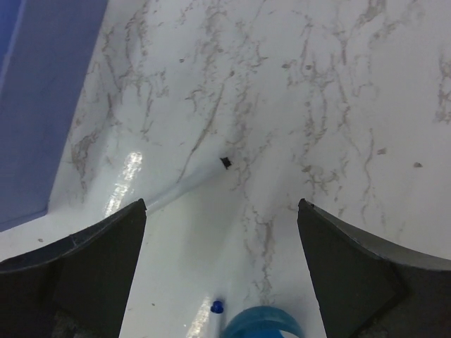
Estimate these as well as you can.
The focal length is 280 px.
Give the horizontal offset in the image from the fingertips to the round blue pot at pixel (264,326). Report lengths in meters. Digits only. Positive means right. 0.028
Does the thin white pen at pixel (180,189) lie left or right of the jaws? left
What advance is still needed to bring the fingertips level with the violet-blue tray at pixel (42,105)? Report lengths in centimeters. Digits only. 5.1
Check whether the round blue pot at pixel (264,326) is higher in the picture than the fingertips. no
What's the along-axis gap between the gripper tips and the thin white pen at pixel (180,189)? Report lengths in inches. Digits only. 1.4
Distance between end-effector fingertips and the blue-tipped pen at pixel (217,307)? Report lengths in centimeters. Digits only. 9.2
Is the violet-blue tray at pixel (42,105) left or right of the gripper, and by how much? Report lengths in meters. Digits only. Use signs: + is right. -0.103
